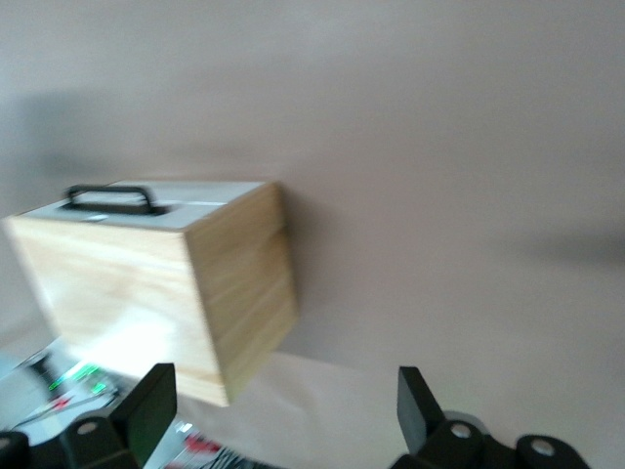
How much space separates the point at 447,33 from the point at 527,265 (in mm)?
293

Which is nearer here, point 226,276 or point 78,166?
point 226,276

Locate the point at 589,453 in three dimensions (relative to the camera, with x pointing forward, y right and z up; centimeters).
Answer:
(54.1, 39.6, -31.4)

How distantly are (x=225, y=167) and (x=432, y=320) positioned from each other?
0.399 metres

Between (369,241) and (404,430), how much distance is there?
1.381ft

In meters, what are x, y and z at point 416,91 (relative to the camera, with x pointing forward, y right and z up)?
(0.446, 0.120, 0.172)

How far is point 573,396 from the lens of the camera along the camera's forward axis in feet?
1.693

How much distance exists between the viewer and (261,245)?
56.2 cm

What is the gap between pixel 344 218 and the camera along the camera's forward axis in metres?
0.554

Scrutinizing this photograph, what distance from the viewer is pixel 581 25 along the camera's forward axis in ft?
1.193

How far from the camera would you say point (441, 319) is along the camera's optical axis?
553mm

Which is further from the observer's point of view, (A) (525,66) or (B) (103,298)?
(B) (103,298)

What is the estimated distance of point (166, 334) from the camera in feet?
1.646

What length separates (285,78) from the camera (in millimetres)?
506

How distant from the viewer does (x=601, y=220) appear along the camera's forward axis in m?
0.420

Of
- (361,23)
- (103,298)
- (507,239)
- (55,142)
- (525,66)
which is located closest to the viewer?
(525,66)

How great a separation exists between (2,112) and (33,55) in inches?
7.46
